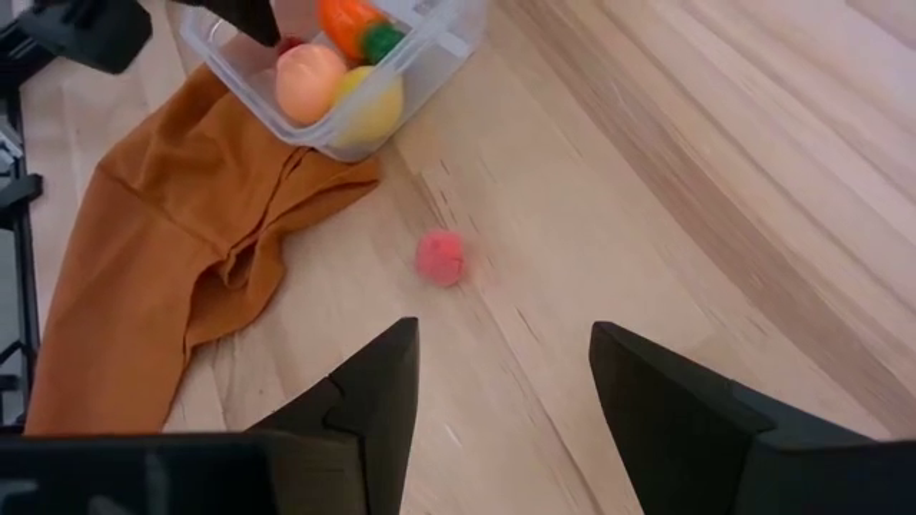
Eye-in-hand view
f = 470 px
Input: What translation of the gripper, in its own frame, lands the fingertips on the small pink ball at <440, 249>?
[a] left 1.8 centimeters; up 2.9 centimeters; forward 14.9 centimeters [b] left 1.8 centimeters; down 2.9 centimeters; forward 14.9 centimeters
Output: [b]
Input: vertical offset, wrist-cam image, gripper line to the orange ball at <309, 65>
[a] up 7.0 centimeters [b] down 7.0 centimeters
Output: [a]
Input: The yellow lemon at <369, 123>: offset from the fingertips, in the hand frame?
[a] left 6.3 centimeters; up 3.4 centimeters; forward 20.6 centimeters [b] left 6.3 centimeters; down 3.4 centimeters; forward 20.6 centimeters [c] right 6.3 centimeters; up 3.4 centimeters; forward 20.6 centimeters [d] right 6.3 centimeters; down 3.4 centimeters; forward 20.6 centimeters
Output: [a]
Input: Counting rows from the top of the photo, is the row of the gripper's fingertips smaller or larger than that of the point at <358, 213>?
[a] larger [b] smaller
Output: [a]
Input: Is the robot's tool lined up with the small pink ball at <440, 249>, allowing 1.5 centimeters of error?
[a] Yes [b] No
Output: [b]
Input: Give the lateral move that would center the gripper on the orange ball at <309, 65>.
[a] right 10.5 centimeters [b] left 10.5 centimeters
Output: [b]
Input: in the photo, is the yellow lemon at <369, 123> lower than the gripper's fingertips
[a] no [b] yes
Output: [a]
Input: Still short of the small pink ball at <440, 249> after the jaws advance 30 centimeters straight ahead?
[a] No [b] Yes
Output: [a]
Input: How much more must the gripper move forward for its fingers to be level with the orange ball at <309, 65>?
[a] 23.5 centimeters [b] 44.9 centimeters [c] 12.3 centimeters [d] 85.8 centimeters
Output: [a]
